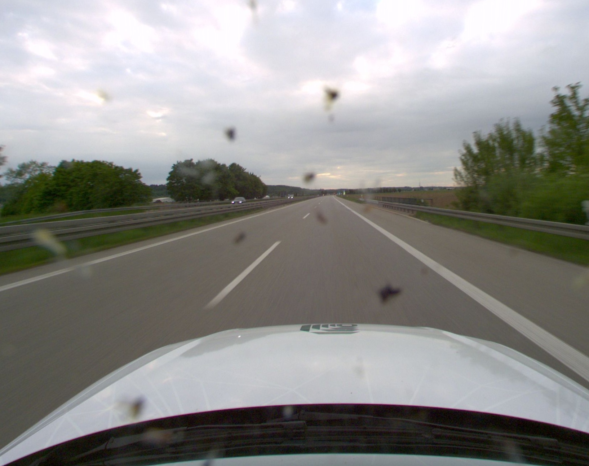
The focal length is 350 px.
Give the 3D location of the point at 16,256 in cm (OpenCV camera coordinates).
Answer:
(-656, 48, 905)

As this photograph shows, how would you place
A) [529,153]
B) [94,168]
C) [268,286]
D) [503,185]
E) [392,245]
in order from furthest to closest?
[94,168] → [529,153] → [503,185] → [392,245] → [268,286]

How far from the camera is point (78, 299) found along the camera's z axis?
574 centimetres

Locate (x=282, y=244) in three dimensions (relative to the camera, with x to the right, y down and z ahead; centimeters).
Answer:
(-34, 32, 1119)

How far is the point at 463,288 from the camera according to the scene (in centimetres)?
541

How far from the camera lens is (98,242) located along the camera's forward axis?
37.2 ft

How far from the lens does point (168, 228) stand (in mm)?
15744

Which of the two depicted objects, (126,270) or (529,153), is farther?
(529,153)

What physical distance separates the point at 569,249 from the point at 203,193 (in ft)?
256

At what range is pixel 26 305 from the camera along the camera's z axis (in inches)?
217

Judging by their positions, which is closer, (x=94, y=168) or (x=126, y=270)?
(x=126, y=270)

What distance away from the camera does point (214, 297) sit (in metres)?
5.56

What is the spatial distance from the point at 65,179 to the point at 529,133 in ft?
215

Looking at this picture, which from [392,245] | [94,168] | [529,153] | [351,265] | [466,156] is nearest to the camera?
[351,265]

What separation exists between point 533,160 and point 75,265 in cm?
2684

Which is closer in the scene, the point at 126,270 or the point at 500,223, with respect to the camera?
the point at 126,270

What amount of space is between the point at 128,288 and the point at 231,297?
2.06 m

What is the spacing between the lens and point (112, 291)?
613 centimetres

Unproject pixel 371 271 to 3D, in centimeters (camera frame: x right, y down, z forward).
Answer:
(153, 74, 690)

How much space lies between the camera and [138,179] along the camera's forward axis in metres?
55.1

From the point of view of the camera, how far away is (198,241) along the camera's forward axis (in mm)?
12574

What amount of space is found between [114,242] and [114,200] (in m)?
45.9

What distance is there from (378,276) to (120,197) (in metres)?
55.3
